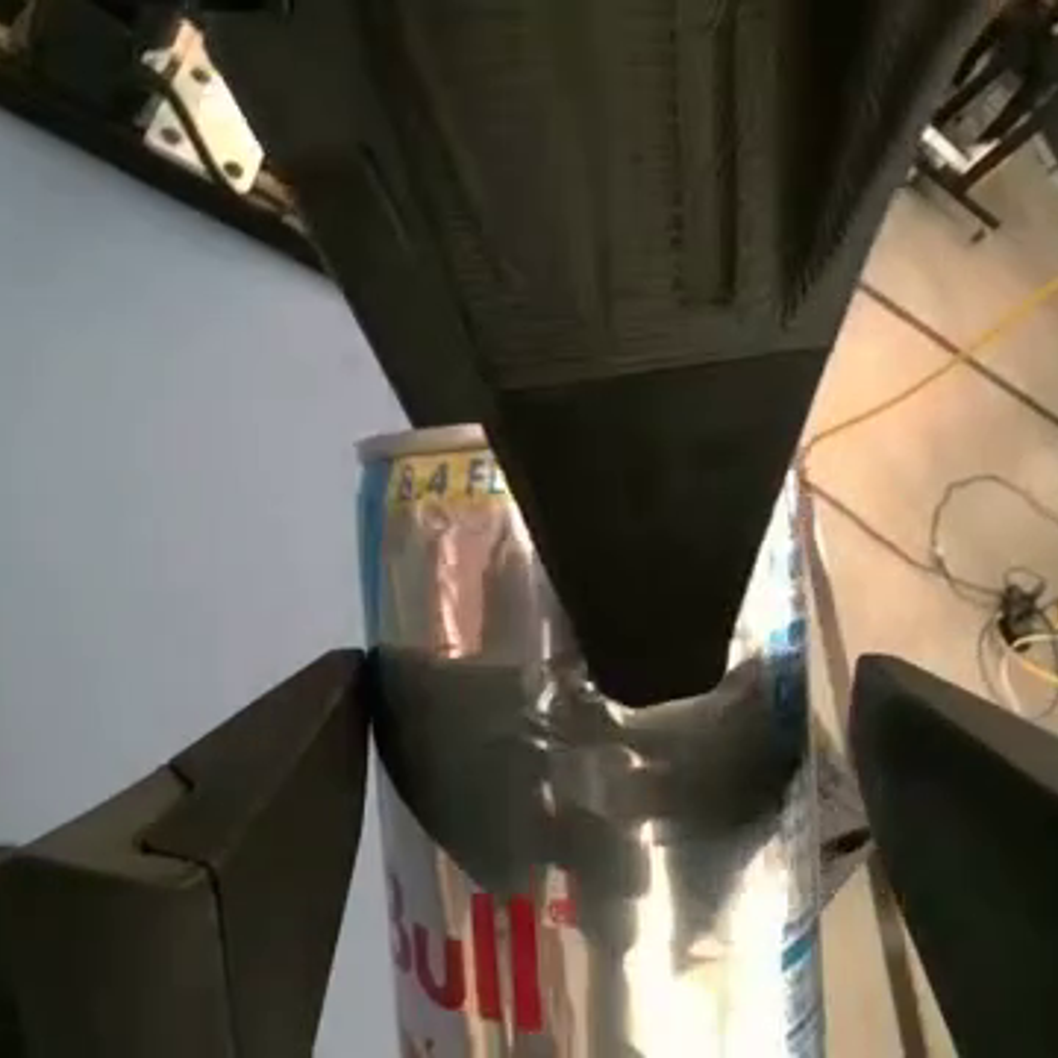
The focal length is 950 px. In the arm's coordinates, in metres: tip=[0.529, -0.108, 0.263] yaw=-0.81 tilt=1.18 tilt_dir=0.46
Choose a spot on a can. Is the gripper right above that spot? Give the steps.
Can: pixel (598, 824)
Going straight down, the gripper lands at: (634, 692)
Error right in the picture ≈ -0.008 m
Error up in the picture ≈ -0.019 m
Picture right, in the arm's axes = (cos(yaw), sin(yaw)) = (cos(-0.81), sin(-0.81)) = (0.689, -0.724)
Picture up, in the arm's axes = (-sin(yaw), cos(yaw)) = (0.724, 0.689)
Move = error right × picture right + error up × picture up = -0.008 × (0.689, -0.724) + (-0.019) × (0.724, 0.689) = (-0.019, -0.007) m
Goal = tip + move = (0.529, -0.108) + (-0.019, -0.007) = (0.510, -0.115) m
Distance to move = √((-0.019)² + (-0.007)²) = 0.02025 m
Lined up (within 0.02 m)? 0.02025 ≥ 0.02, so no
